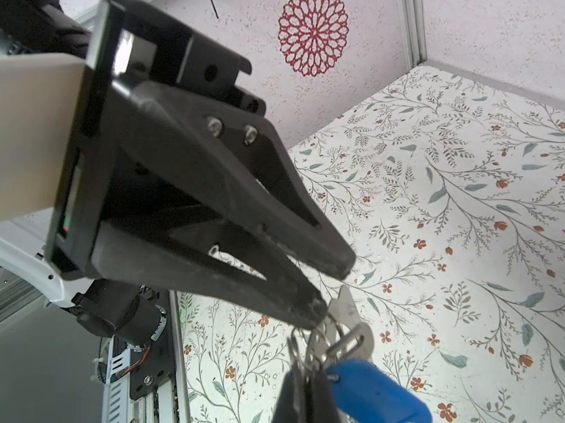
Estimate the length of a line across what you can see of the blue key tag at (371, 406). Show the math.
Actual size ≈ 1.6 cm
Edge pixels: (360, 422), (391, 380)
Size in the image = sqrt((391 - 360)^2 + (422 - 380)^2) = 52 px
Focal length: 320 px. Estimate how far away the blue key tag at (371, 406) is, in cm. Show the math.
Depth = focal length * actual size / size in the image = 320 * 1.6 / 52 = 9.8 cm
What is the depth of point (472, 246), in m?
0.42
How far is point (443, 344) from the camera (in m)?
0.36
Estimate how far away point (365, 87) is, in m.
0.82
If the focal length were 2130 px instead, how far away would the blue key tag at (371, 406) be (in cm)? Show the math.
Depth = focal length * actual size / size in the image = 2130 * 1.6 / 52 = 65.5 cm
